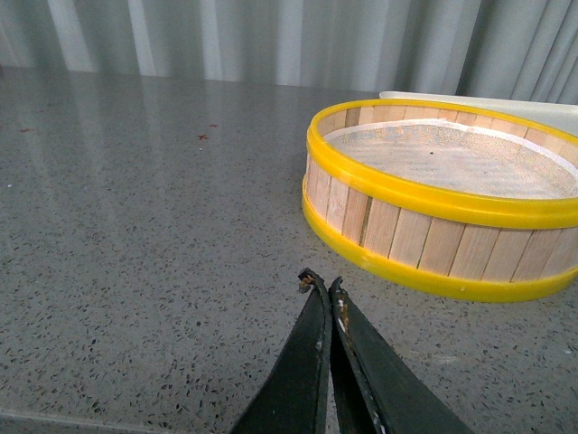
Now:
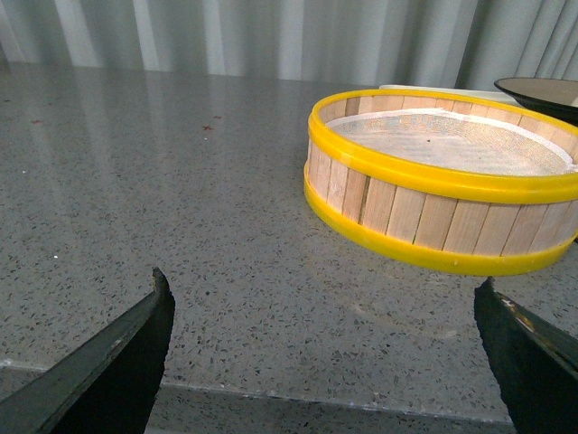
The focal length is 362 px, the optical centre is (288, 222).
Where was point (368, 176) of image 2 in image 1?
[370, 197]
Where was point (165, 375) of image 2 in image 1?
[150, 422]
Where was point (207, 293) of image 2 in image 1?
[198, 323]
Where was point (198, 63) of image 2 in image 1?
[195, 68]
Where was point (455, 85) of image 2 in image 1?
[457, 90]
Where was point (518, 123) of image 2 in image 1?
[525, 135]
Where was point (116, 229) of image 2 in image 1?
[104, 249]
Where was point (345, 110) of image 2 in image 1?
[345, 121]
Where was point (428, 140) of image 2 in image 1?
[431, 152]
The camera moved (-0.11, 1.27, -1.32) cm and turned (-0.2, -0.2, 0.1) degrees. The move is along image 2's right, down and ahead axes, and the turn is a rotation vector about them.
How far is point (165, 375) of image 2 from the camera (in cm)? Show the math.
Match in image 1: (150, 422)
Lens distortion: small
Corrected for the turn = (150, 422) rotated by (0.2, 0.2, -0.1) degrees = (152, 420)
Disparity in y = 420 - 375 = 45 px
Pixels from centre = 420 - 222 = 198 px
Depth = (focal length × move down - pixels from centre × move ahead) / disparity = (362 × 1.27 - 198 × (-1.32)) / 45 = (459.74 - (-261.36)) / 45 = 721.1 / 45 = 16.0 cm
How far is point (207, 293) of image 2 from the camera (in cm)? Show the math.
Match in image 1: (198, 323)
Lens distortion: small
Corrected for the turn = (198, 323) rotated by (0.2, 0.2, -0.1) degrees = (200, 322)
Disparity in y = 322 - 293 = 29 px
Pixels from centre = 322 - 222 = 100 px
Depth = (focal length × move down - pixels from centre × move ahead) / disparity = (362 × 1.27 - 100 × (-1.32)) / 29 = (459.74 - (-132)) / 29 = 591.74 / 29 = 20.4 cm
